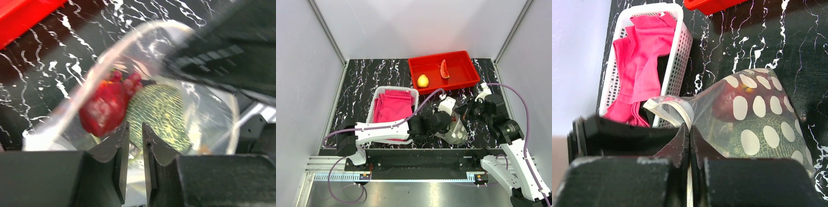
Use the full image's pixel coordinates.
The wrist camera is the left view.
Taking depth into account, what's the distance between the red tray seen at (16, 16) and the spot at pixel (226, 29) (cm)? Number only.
36.5
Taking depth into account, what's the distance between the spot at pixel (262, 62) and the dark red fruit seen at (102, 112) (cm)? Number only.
19.4
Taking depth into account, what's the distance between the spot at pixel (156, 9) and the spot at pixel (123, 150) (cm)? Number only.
40.2
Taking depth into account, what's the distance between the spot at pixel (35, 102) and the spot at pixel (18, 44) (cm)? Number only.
13.0
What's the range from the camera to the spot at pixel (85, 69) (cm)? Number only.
34.8
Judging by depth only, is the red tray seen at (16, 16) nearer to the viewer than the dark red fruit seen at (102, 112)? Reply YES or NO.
NO
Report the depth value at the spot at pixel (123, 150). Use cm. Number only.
9.1
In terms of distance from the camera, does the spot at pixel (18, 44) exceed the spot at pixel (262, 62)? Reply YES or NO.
YES
